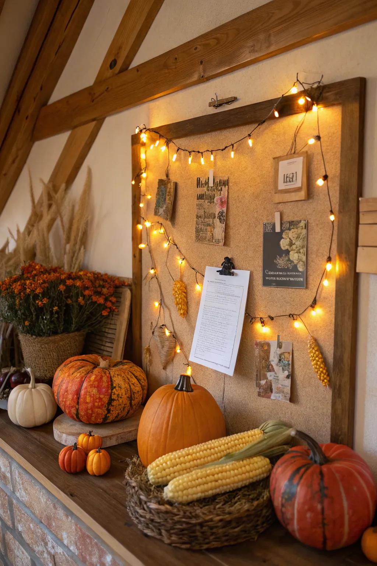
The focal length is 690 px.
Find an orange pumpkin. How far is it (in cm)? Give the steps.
Location: (99, 389)
Edges: (52, 386), (146, 390)
Size in pixels = sqrt((146 - 52)^2 + (390 - 386)^2) = 94 px
Physical size: about 25.6 cm
Depth = focal length * physical size / size in pixels = 690 * 25.6 / 94 = 187.9 cm
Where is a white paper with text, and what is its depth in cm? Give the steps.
Location: (219, 320)
Edges: (212, 368), (233, 270)
Size in pixels = sqrt((233 - 212)^2 + (368 - 270)^2) = 100 px
Physical size: about 26.3 cm
Depth = focal length * physical size / size in pixels = 690 * 26.3 / 100 = 181.5 cm
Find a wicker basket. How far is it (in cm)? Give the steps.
Location: (198, 514)
Edges: (126, 505), (272, 520)
Size in pixels = sqrt((272 - 126)^2 + (520 - 505)^2) = 147 px
Physical size: about 30.4 cm
Depth = focal length * physical size / size in pixels = 690 * 30.4 / 147 = 142.7 cm
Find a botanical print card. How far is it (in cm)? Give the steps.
Location: (285, 254)
Edges: (282, 286), (286, 220)
Size in pixels = sqrt((286 - 282)^2 + (286 - 220)^2) = 66 px
Physical size: about 15.6 cm
Depth = focal length * physical size / size in pixels = 690 * 15.6 / 66 = 163.1 cm
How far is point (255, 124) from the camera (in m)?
1.68
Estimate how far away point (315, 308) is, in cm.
157.8
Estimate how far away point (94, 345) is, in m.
2.27
